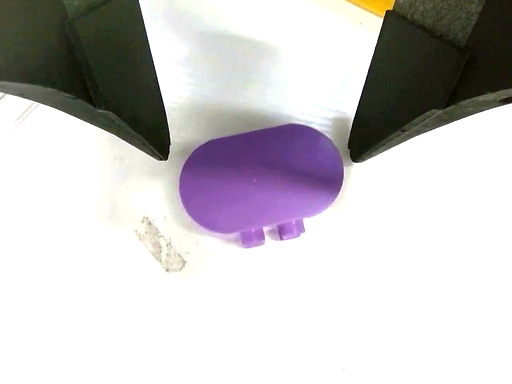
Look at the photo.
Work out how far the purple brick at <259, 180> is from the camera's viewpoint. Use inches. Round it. 5 inches
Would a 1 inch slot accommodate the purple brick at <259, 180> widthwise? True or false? false
